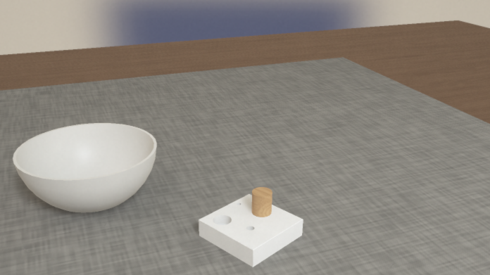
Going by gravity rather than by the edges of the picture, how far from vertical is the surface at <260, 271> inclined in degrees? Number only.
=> 90
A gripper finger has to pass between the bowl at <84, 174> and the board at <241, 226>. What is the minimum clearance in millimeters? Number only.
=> 80
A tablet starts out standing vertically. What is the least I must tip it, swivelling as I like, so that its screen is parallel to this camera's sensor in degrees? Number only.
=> 23
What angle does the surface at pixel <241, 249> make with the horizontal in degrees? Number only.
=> 90
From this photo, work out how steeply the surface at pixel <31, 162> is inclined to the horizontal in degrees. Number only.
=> 70
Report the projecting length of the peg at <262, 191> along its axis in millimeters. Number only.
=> 24
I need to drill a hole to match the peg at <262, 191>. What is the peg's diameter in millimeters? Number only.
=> 20
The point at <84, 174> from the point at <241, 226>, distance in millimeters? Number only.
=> 227
